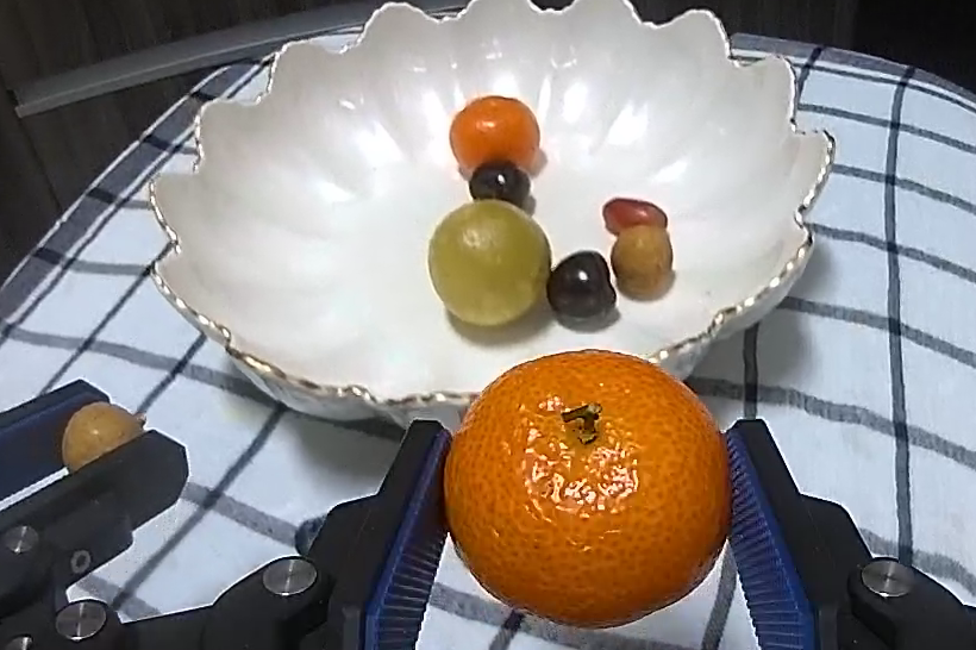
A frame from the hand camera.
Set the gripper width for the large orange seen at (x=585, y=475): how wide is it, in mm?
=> Approx. 42 millimetres
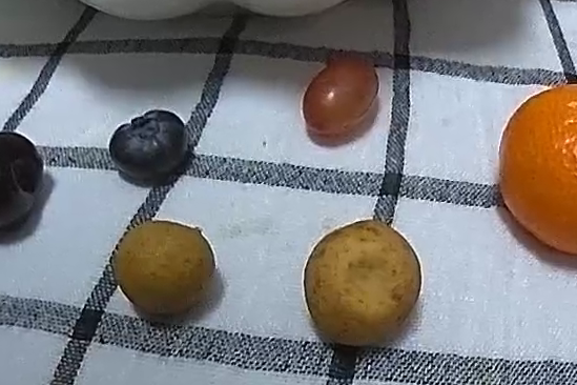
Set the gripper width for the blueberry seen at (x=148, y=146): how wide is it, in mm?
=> Approx. 21 millimetres
